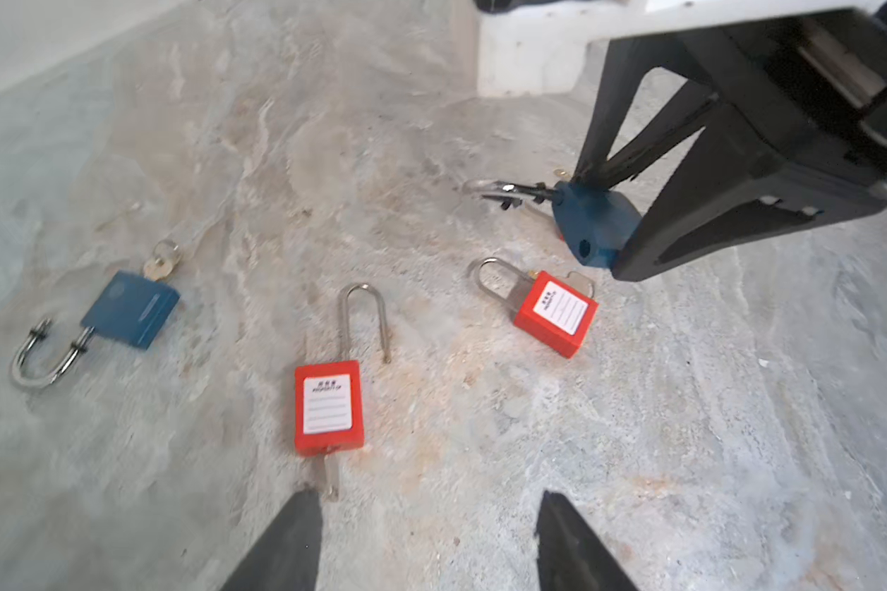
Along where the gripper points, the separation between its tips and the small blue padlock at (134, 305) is 19.8 cm.
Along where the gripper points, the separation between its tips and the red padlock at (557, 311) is 20.8 cm.
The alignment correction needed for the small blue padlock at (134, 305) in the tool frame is 18.6 cm to the left and 8.4 cm down.
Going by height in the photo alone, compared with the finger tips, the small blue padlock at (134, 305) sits higher.
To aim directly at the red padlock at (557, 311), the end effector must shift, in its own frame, down.
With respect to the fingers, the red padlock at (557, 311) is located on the right.
